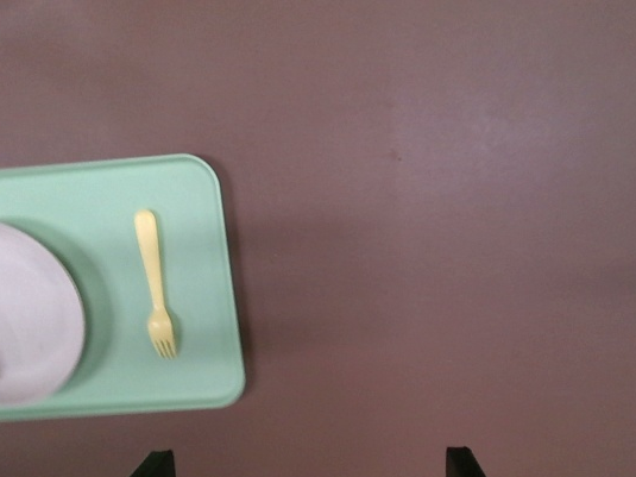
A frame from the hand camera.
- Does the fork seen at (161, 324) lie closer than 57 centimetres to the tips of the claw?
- Yep.
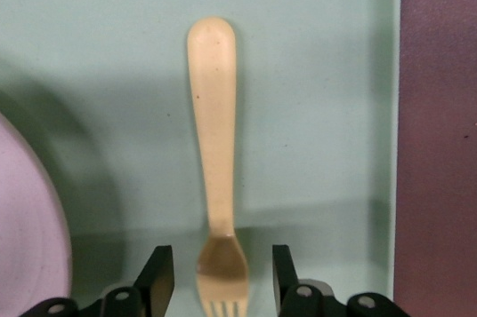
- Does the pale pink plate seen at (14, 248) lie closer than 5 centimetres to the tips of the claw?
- Nope.
